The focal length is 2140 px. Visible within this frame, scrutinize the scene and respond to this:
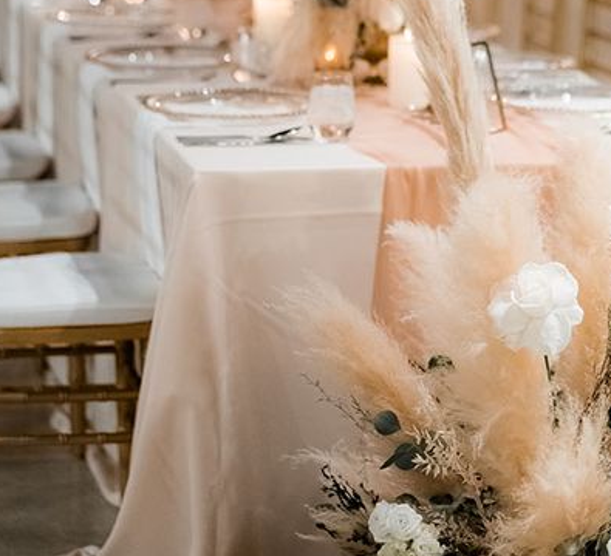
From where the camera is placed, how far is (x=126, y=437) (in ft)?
11.8

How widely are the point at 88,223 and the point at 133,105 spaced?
1.23ft

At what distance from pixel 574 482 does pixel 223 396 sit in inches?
35.0

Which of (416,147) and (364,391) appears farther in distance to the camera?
(416,147)

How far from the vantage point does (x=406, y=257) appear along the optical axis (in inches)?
110

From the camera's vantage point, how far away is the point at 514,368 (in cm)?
256

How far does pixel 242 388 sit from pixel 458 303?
29.4 inches

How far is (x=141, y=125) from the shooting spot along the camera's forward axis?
377cm

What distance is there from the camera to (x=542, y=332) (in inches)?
97.8

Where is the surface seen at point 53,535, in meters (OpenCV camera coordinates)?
(-0.44, 0.45, 3.81)

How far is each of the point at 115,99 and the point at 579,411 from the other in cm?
173

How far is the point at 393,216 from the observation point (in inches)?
129

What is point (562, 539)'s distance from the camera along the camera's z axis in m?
2.54

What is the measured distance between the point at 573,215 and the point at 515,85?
141cm

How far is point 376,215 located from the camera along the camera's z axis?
3.29m

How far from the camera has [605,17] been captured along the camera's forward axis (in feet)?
27.1

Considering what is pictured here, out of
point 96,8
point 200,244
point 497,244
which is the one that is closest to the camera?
point 497,244

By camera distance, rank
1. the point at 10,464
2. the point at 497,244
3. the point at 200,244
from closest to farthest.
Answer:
the point at 497,244 → the point at 200,244 → the point at 10,464

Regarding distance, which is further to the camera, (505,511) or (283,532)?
(283,532)

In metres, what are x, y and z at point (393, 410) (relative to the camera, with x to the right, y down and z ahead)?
(0.11, 0.17, 2.68)

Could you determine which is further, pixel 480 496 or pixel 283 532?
pixel 283 532

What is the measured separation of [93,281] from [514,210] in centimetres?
128

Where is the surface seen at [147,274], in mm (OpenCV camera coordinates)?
(-273, -7, 3722)
